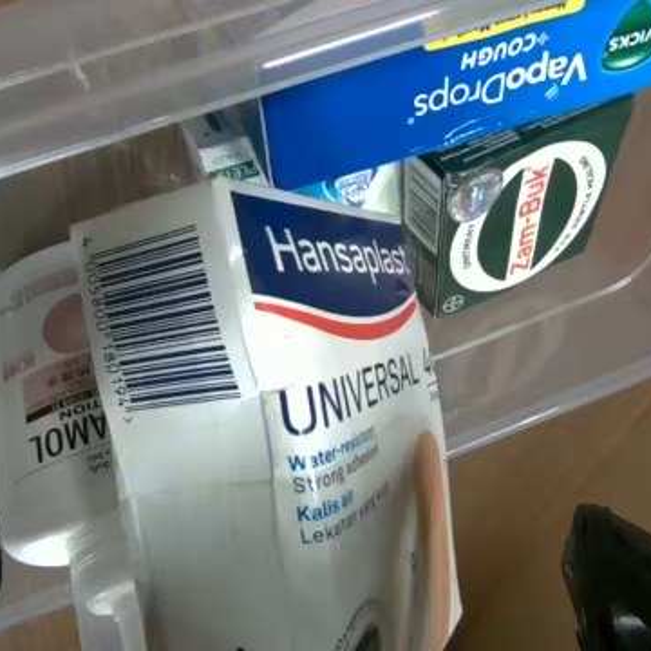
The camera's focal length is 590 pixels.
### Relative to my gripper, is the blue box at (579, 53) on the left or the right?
Right.

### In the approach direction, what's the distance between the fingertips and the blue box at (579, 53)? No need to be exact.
0.06 m.

